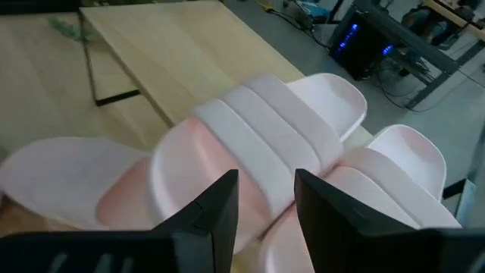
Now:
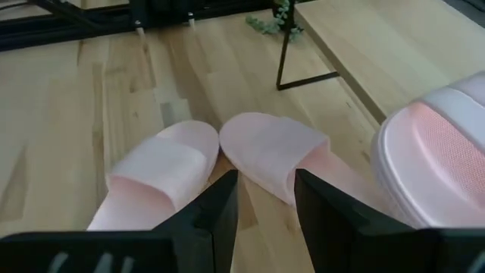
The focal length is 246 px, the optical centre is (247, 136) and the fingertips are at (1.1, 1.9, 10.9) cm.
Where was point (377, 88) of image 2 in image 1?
[169, 98]
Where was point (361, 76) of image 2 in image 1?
[152, 86]
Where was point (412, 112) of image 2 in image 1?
[193, 127]
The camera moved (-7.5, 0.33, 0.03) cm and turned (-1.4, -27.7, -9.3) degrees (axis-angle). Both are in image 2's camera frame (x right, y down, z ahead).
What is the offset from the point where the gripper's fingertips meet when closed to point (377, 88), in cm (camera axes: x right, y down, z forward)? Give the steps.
Same point in image 1: (169, 98)
Lens distortion: small
Without the rotation = (169, 98) rotated by (1.4, 27.7, 9.3) degrees = (298, 91)
Parallax in x = 298 - 377 = -79 px
Pixels from centre = 298 - 247 = 51 px
Depth = (focal length * move right - pixels from centre * move ahead) / parallax = (246 * (-7.5) - 51 * 0.03) / (-79) = (-1845 - 1.53) / (-79) = -1846.53 / (-79) = 23.4 cm
Right of the camera = (x - centre x) * depth / focal length = (377 - 247) * 23.4 / 246 = 12.4 cm
Down from the camera = (y - centre y) * depth / focal length = (88 - 136) * 23.4 / 246 = -4.6 cm
Offset = (right, down, depth) - fingertips = (12.4, -4.6, 23.4) - (1.1, 1.9, 10.9) = (11.3, -6.5, 12.5) cm
Would the fingertips close on that exact spot? no
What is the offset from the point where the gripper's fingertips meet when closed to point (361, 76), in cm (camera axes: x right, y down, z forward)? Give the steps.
Same point in image 1: (152, 86)
Lens distortion: small
Without the rotation = (152, 86) rotated by (1.4, 27.7, 9.3) degrees = (284, 78)
Parallax in x = 284 - 361 = -77 px
Pixels from centre = 284 - 247 = 37 px
Depth = (focal length * move right - pixels from centre * move ahead) / parallax = (246 * (-7.5) - 37 * 0.03) / (-77) = (-1845 - 1.11) / (-77) = -1846.11 / (-77) = 24.0 cm
Right of the camera = (x - centre x) * depth / focal length = (361 - 247) * 24.0 / 246 = 11.1 cm
Down from the camera = (y - centre y) * depth / focal length = (76 - 136) * 24.0 / 246 = -5.9 cm
Offset = (right, down, depth) - fingertips = (11.1, -5.9, 24.0) - (1.1, 1.9, 10.9) = (10.0, -7.8, 13.1) cm
Would the fingertips close on that exact spot? no
